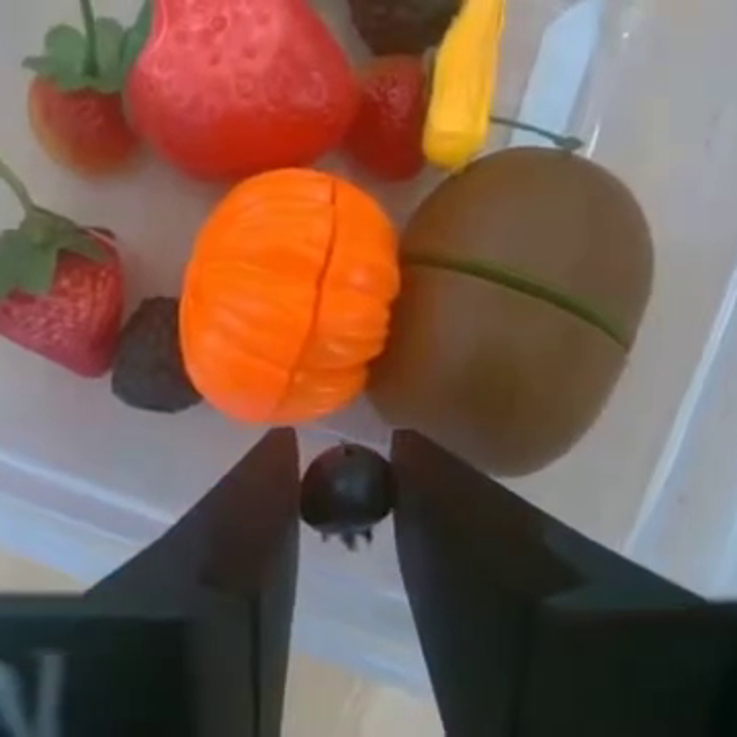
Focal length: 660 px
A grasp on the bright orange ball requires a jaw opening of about 0.041 m.
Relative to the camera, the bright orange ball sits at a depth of 0.123 m.
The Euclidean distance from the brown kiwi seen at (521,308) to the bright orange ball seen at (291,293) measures 0.043 m.
